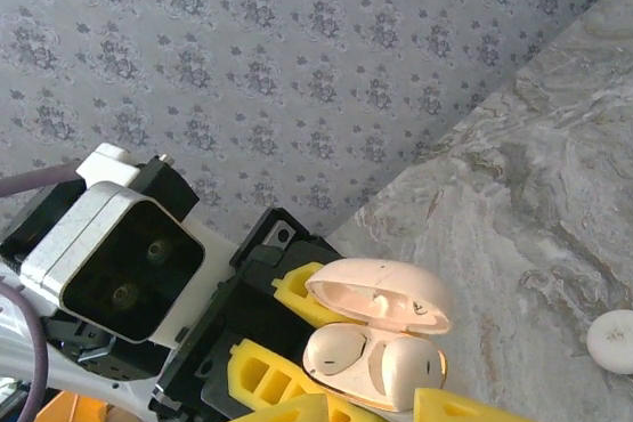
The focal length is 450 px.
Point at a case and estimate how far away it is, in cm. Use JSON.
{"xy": [371, 363], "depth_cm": 13.7}
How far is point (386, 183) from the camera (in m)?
0.75
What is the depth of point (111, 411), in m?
0.77
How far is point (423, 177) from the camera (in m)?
0.64
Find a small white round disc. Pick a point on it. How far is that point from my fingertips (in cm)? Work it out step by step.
Where the fingertips would meet: pixel (371, 412), depth ≈ 9.3 cm
Small white round disc: pixel (624, 341), depth ≈ 32.4 cm
Ahead = object depth − fingertip depth = 32.4 − 9.3 = 23.1 cm
Right of the fingertips ≈ 18.8 cm
Down from the fingertips ≈ 3.7 cm
Total distance = √(ahead² + right² + down²) = √(23.1² + 18.8² + 3.7²) = 30.0 cm
